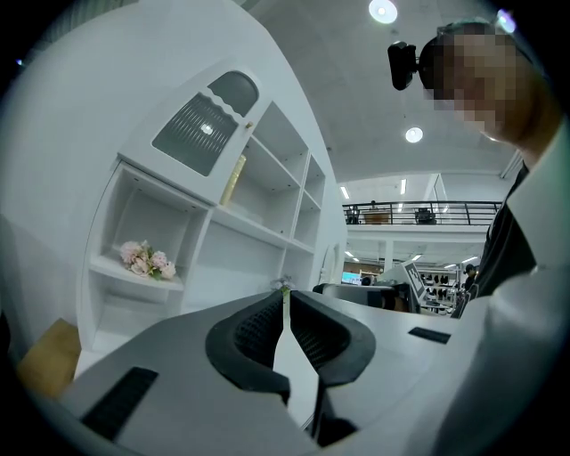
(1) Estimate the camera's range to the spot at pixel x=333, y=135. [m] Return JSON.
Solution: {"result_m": 4.215}
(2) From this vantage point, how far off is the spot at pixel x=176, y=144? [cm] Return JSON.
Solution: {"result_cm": 27.0}
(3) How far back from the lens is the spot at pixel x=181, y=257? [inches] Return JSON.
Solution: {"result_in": 16.2}
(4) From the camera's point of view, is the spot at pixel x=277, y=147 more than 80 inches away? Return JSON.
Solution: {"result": false}
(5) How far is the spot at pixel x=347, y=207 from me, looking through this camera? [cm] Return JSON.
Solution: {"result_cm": 495.9}
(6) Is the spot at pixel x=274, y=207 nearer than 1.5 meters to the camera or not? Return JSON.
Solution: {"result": true}
